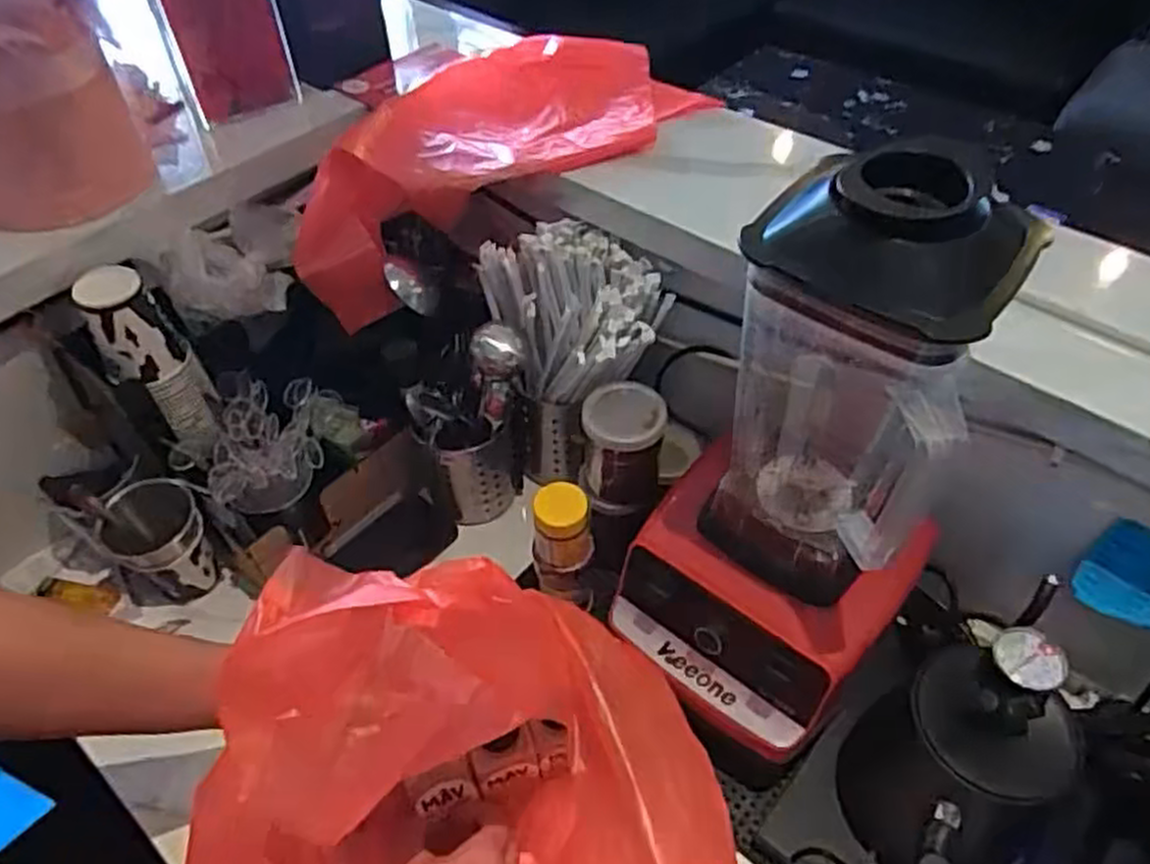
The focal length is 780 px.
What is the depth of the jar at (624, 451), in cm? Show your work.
Edges: (623, 381), (623, 507)
True span ≈ 11.0 cm
Span in pixels = 507 - 381 = 126 px
Depth = focal length * true span / span in pixels = 780 * 11.0 / 126 = 68.1 cm
